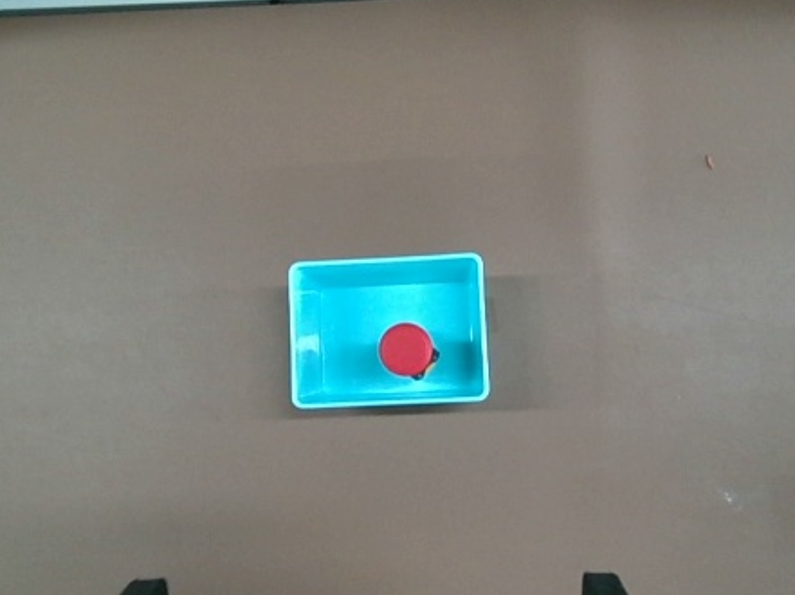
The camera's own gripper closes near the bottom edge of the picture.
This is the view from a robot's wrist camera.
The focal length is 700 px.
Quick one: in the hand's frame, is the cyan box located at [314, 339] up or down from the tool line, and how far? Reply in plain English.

According to the wrist camera, the cyan box sits relative to the claw's center line at 17 mm up.

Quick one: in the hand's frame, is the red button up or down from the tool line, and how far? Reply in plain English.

According to the wrist camera, the red button sits relative to the claw's center line at 17 mm up.

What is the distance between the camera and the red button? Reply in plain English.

Relative to the camera, the red button sits at a depth of 501 mm.

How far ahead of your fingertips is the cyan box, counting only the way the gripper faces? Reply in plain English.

The remaining forward travel before the fingers are even with the cyan box is 410 mm.

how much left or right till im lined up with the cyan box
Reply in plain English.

The TCP must translate sideways to align with the cyan box, by 80 mm left.

